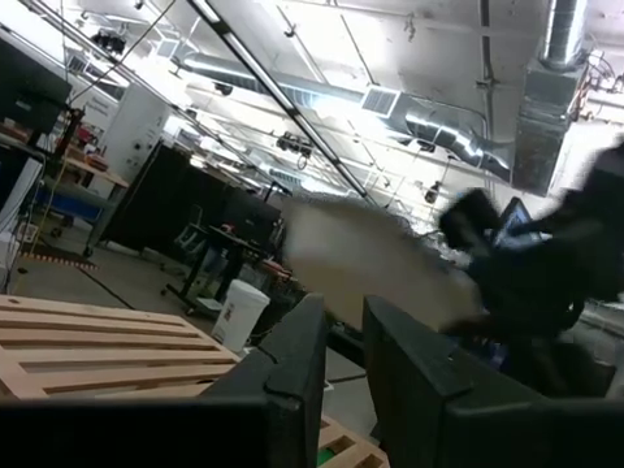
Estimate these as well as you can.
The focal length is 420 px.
Query: Work out how far the spot at pixel [293, 48] is from the camera's viewpoint. Reply in plain English.
Result: The z-distance from the camera to the spot at pixel [293, 48] is 4.02 metres.
Query: how much deeper in the frame is the spot at pixel [261, 243] than the spot at pixel [315, 38]
Reply in plain English.
Result: Seen from the camera, the spot at pixel [261, 243] lies further off than the spot at pixel [315, 38] by about 1.71 metres.
Query: How far into the scene is the spot at pixel [8, 190], counting from the camera? Reply in plain English.
Result: The estimated depth of the spot at pixel [8, 190] from the camera is 3.25 metres.
Query: Work out how far the spot at pixel [293, 48] is from the spot at pixel [261, 243]. Reply in plain English.
Result: The Euclidean distance from the spot at pixel [293, 48] to the spot at pixel [261, 243] measures 2.42 metres.
